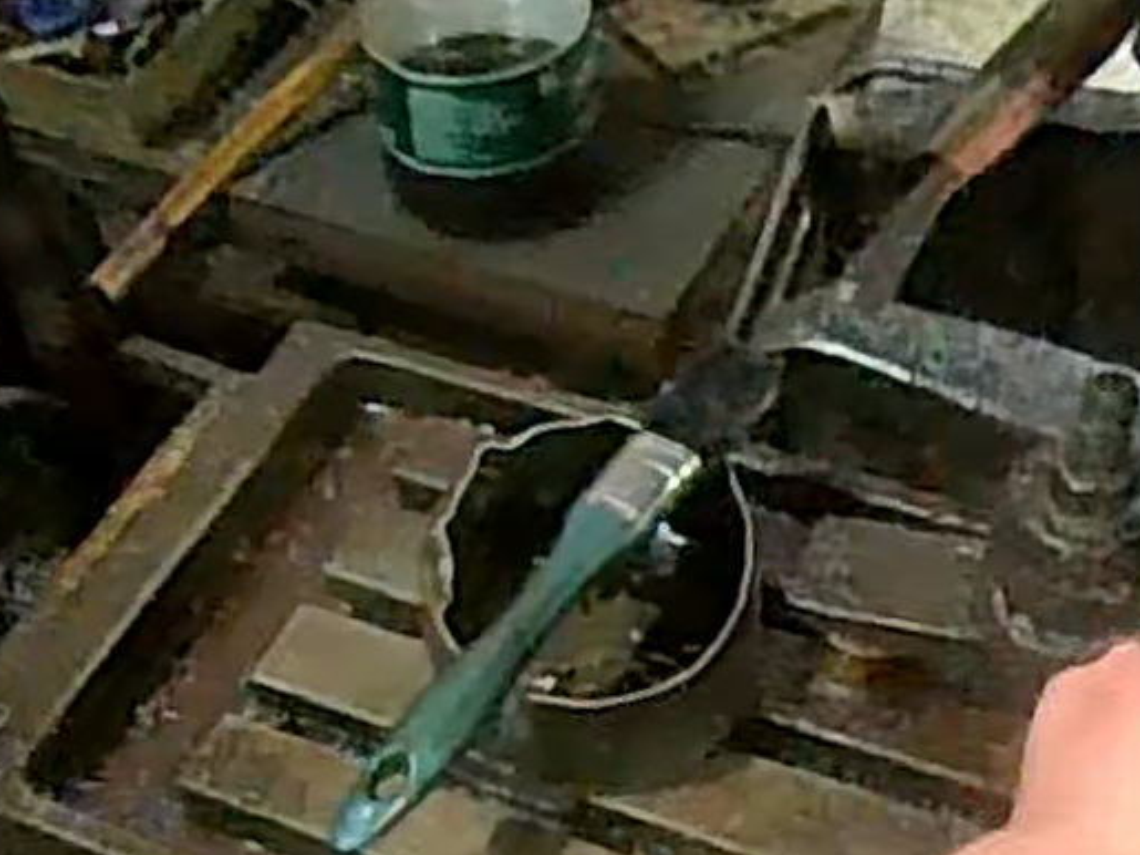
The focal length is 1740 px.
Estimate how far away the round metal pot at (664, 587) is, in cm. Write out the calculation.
Opposite edges: (601, 413), (601, 792)
Physical size across the view ≈ 12.4 cm
Apparent size = 792 − 413 = 379 px
Distance = focal length × physical size ÷ apparent size = 1740 × 12.4 ÷ 379 = 56.9 cm
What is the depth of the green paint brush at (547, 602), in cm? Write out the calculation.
Opposite edges: (758, 350), (330, 841)
Physical size across the view ≈ 19.6 cm
Apparent size = √((758 − 330)² + (841 − 350)²) = 651 px
Distance = focal length × physical size ÷ apparent size = 1740 × 19.6 ÷ 651 = 52.4 cm
